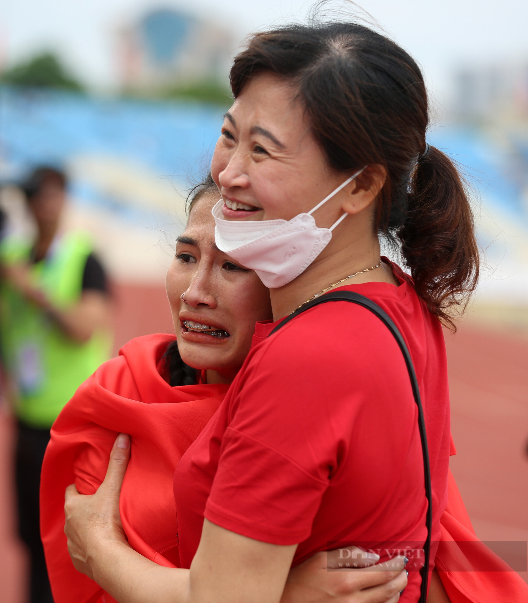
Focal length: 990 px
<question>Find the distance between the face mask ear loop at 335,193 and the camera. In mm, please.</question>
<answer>~845mm.</answer>
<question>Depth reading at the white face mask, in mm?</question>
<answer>~858mm.</answer>
